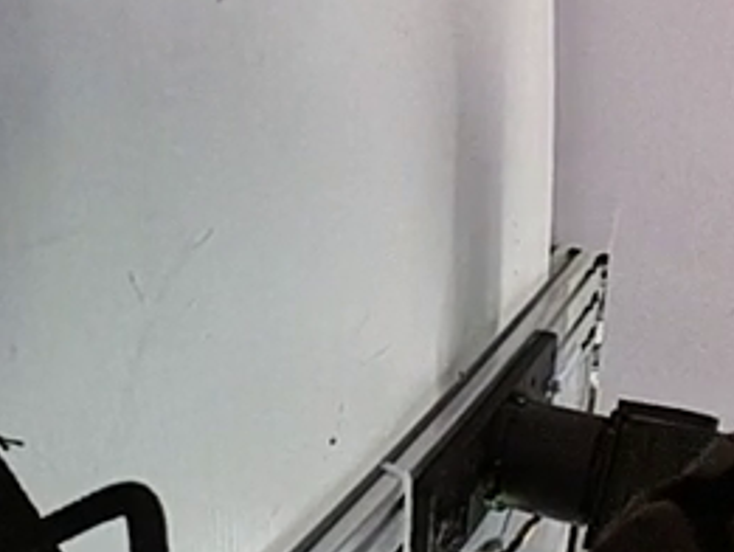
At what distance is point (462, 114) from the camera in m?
0.472

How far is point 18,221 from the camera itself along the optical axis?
224mm

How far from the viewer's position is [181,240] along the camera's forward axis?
0.933 ft

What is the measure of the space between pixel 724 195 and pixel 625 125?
0.082 m

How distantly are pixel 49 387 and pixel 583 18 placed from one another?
48.3 centimetres

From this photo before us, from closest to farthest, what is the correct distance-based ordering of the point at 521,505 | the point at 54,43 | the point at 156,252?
the point at 54,43 < the point at 156,252 < the point at 521,505

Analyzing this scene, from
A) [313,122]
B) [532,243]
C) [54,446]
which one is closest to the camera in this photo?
[54,446]

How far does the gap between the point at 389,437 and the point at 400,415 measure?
12 millimetres

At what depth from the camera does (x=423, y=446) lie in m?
0.473

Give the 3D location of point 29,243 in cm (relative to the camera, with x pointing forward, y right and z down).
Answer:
(22.8, -8.4, -0.8)

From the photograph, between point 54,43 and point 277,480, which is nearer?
point 54,43

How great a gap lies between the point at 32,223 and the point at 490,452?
351 mm

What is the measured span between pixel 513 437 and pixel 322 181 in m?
0.233

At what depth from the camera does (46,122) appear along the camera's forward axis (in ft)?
0.746

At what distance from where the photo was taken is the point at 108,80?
0.803 ft

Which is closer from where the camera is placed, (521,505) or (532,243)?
(521,505)

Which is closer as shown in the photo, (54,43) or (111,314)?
(54,43)

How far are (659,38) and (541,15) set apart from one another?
9.1 centimetres

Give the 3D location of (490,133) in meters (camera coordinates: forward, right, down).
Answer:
(0.513, 0.068, -0.075)

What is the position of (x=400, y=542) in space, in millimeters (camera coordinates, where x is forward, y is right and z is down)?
(461, 19, 129)

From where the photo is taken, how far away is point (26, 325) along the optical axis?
0.231m

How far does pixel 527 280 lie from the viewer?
24.28 inches

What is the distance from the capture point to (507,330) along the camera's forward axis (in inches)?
23.16
